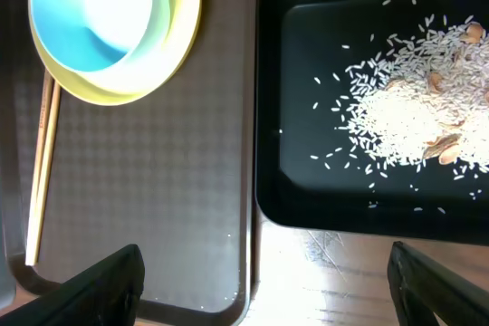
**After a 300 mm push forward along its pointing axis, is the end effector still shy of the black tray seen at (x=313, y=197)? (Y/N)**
N

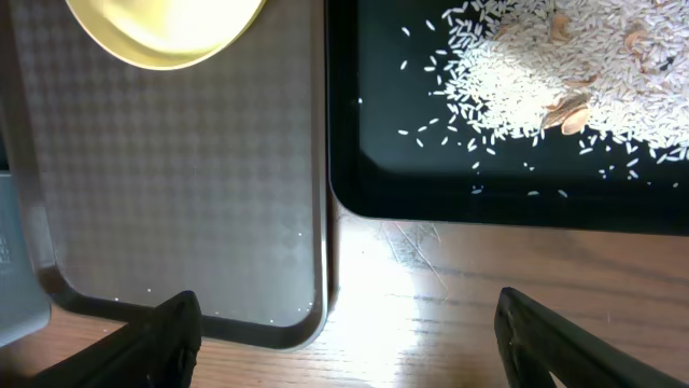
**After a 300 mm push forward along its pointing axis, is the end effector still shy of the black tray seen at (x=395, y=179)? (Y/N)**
N

